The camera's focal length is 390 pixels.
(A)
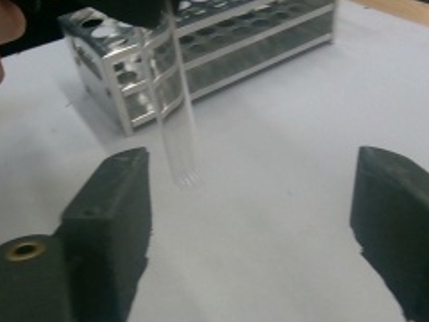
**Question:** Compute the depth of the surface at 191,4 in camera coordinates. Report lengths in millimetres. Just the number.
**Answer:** 340

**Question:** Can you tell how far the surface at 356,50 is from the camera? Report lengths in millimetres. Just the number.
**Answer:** 400

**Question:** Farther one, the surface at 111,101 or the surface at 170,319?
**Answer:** surface at 111,101

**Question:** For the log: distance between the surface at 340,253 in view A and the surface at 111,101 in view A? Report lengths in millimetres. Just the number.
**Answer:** 209

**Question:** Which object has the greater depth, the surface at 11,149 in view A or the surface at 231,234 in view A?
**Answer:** surface at 11,149 in view A

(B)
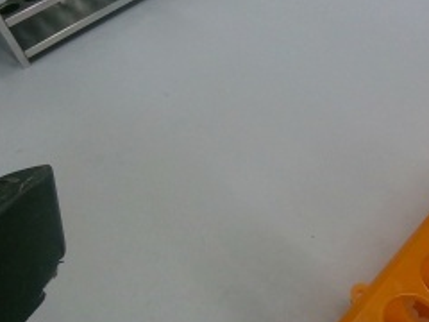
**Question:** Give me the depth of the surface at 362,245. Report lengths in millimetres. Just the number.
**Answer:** 195

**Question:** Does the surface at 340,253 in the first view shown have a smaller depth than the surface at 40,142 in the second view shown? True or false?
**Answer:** True

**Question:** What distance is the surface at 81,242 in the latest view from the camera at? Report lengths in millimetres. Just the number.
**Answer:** 223

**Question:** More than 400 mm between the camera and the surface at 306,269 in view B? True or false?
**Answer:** False

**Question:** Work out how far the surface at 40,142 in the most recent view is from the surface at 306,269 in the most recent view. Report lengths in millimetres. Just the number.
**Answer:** 207

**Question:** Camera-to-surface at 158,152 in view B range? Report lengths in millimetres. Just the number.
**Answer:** 259

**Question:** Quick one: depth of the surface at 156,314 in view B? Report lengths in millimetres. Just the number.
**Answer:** 188

